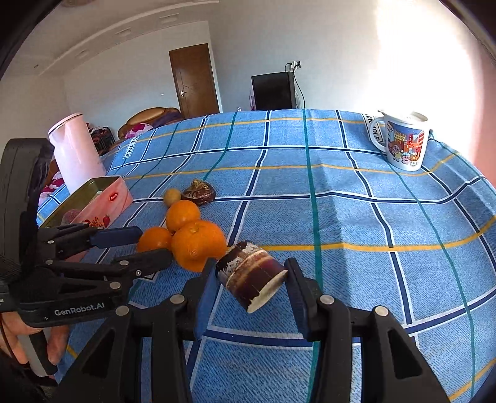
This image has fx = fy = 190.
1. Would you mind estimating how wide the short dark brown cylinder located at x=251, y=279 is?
1.4 in.
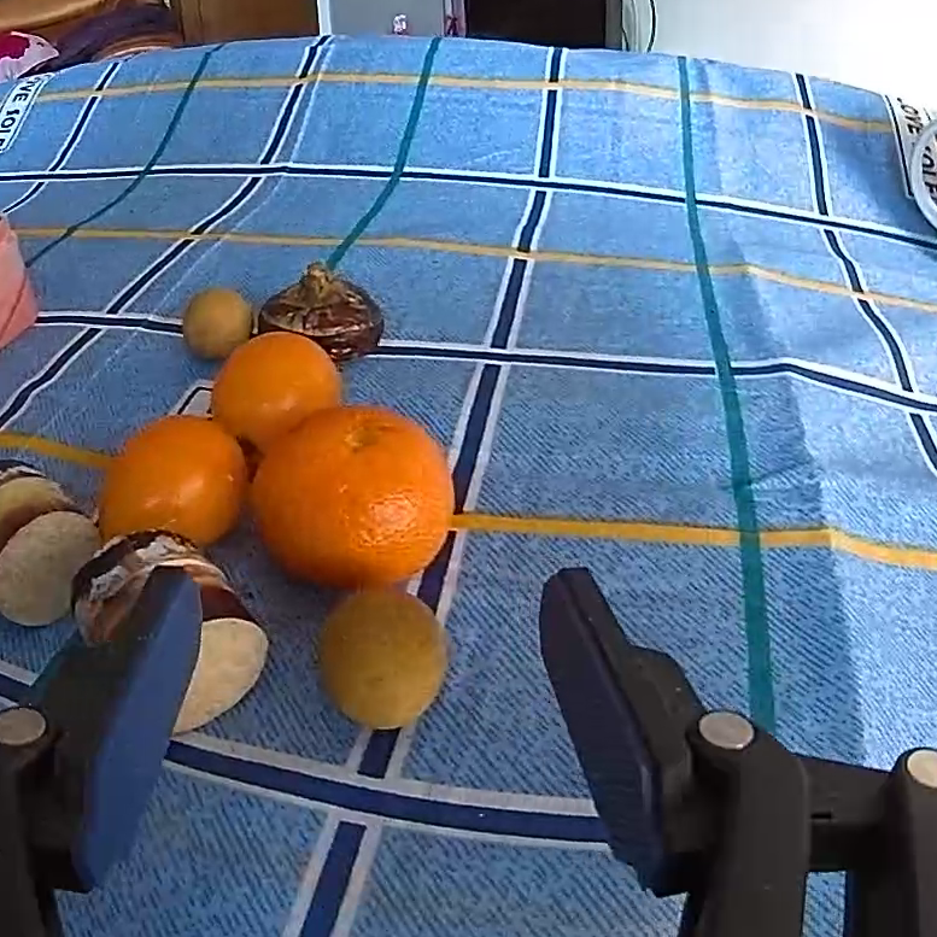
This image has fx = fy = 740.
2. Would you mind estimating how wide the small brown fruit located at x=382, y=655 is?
1.0 in.
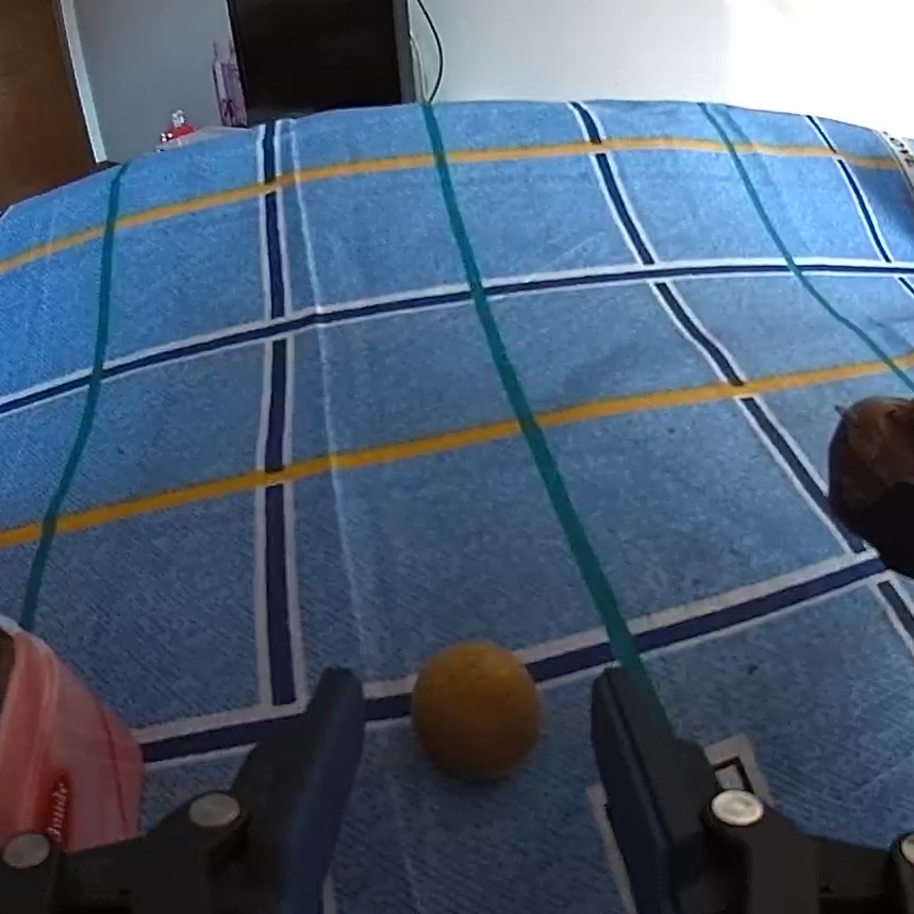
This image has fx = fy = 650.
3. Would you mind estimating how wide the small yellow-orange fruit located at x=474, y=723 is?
1.0 in.
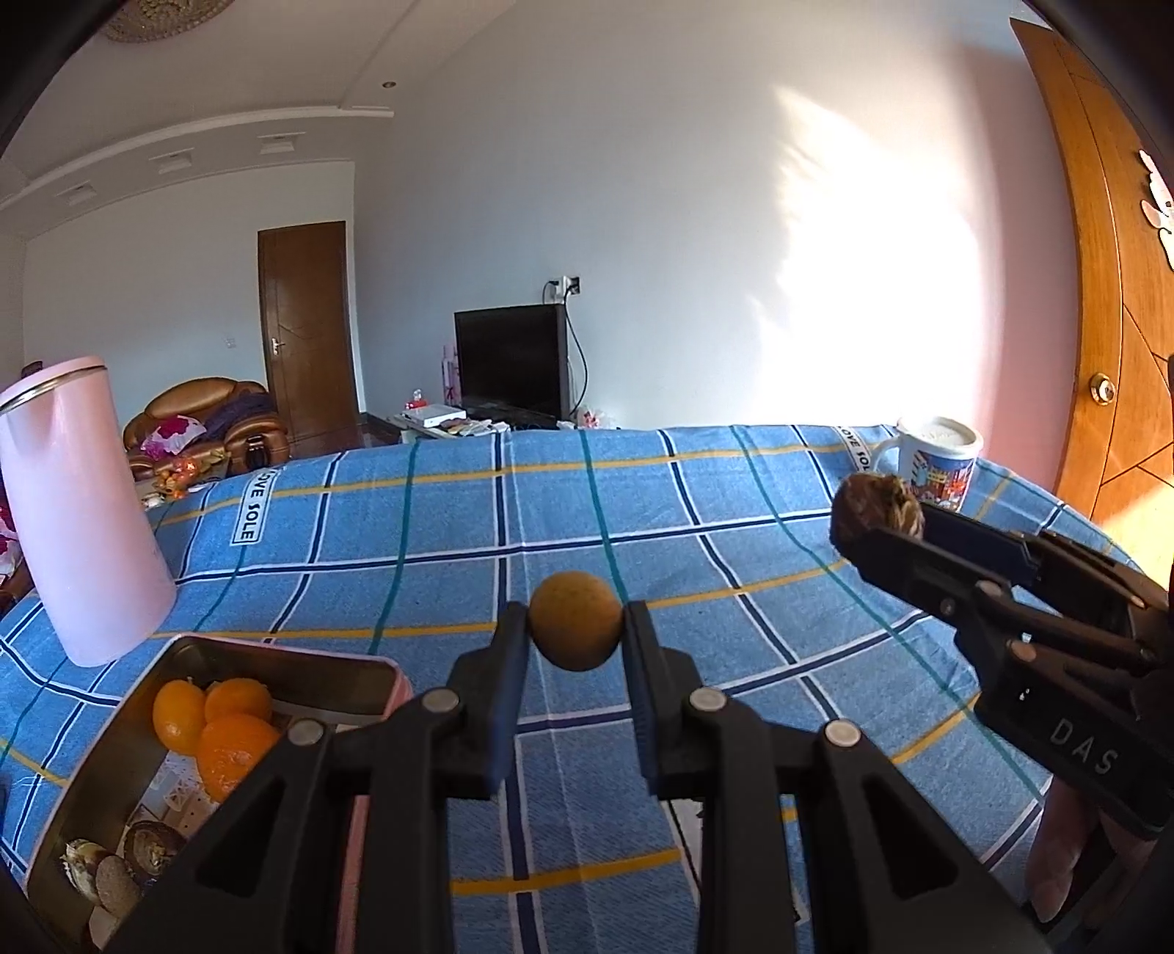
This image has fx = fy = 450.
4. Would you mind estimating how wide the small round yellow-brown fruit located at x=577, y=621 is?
1.0 in.
